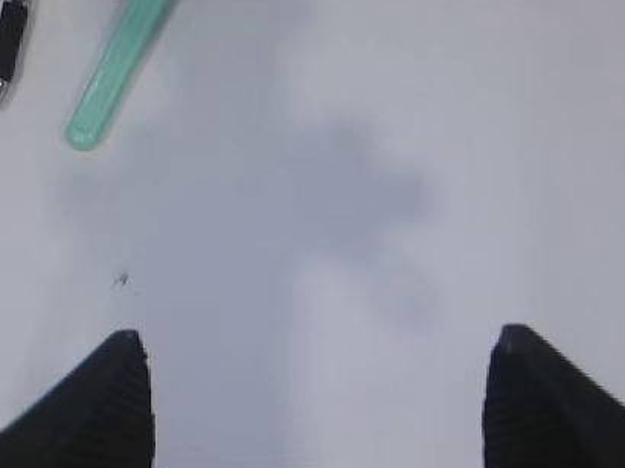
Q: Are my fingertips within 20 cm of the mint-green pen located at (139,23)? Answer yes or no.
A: no
